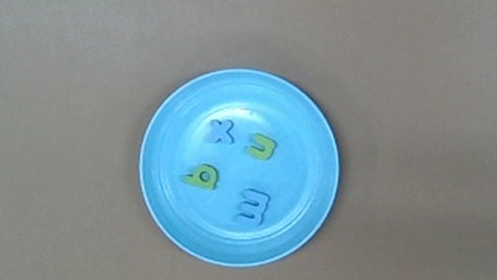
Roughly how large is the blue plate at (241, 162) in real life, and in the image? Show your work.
Actual span: about 19.9 cm
Opposite edges: (140, 168), (338, 168)
Span in the image = 338 - 140 = 198 px
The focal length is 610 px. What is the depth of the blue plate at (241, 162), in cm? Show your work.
Distance = focal length * actual span / span in the image = 610 * 19.9 / 198 = 61.3 cm
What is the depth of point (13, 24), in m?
0.626
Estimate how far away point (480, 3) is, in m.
0.632
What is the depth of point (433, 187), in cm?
63.8
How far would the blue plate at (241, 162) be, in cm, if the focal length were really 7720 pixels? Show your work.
Distance = focal length * actual span / span in the image = 7720 * 19.9 / 198 = 775.9 cm
